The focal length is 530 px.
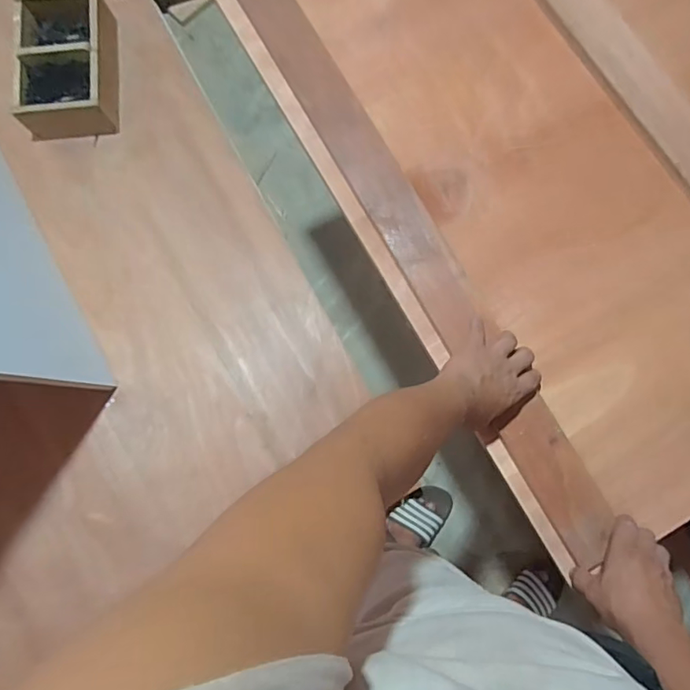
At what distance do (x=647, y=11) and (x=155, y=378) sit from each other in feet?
4.076

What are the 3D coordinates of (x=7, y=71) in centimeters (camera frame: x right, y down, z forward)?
(-92.2, -75.3, 154.0)

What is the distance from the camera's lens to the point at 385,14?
81.3 cm

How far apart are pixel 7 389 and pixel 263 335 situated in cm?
62.0

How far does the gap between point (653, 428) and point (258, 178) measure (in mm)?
1281

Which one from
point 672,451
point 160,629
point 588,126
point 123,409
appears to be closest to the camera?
point 160,629

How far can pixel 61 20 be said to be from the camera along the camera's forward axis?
1525 millimetres

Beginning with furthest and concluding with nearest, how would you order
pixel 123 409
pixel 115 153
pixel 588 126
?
pixel 115 153 > pixel 123 409 > pixel 588 126

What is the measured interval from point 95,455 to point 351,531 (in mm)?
1197

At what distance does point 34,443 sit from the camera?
134.4 cm

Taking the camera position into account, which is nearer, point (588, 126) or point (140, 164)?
point (588, 126)

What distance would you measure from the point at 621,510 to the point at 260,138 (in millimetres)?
1402

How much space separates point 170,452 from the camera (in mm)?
1298

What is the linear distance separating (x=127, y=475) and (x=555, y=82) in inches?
47.64

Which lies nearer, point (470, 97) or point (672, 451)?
point (672, 451)

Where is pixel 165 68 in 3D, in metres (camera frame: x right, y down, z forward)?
(-0.492, -0.767, 1.523)

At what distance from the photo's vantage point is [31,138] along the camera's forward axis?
4.778 ft

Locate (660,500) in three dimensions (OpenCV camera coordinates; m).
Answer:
(0.404, 0.199, 0.639)

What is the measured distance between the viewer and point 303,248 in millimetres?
1556

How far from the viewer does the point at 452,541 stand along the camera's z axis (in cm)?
128.7

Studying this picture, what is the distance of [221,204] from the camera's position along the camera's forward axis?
4.664 feet

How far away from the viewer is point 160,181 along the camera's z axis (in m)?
1.453

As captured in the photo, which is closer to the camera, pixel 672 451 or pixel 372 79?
pixel 672 451
